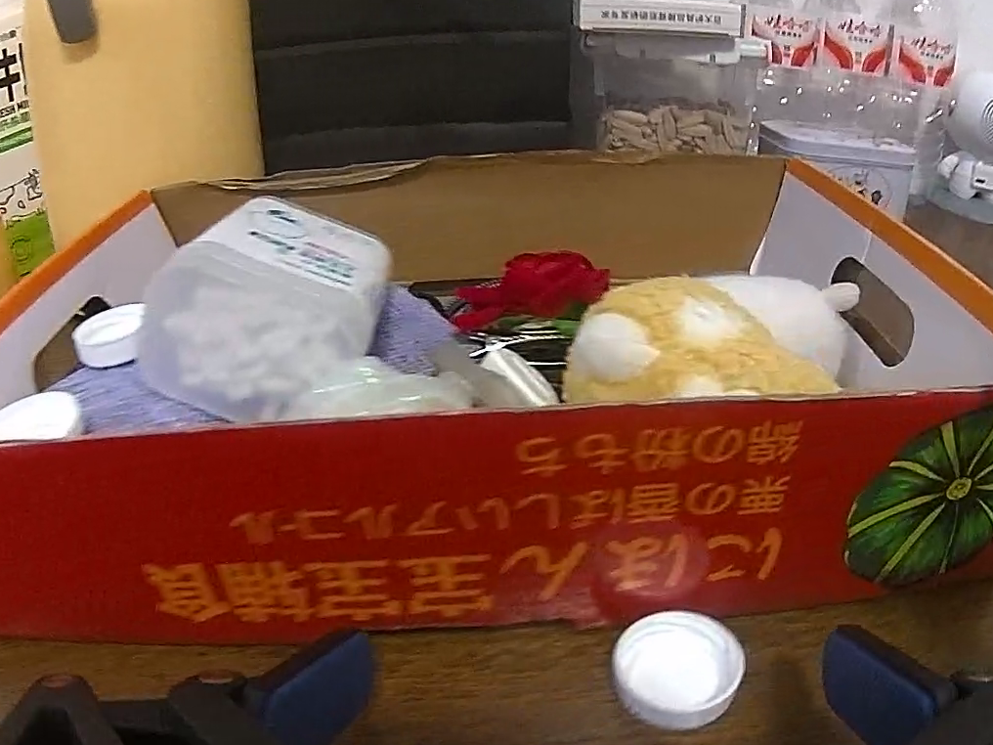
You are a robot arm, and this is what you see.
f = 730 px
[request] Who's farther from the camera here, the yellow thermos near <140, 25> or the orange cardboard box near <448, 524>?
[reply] The yellow thermos.
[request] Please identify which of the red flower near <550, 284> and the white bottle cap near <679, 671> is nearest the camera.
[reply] The white bottle cap.
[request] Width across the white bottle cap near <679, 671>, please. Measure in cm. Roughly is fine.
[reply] About 3 cm.
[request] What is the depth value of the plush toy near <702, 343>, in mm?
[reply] About 199 mm.
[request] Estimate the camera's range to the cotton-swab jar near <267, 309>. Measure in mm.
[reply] About 185 mm.
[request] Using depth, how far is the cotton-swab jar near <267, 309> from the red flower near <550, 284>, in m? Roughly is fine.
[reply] About 0.09 m.
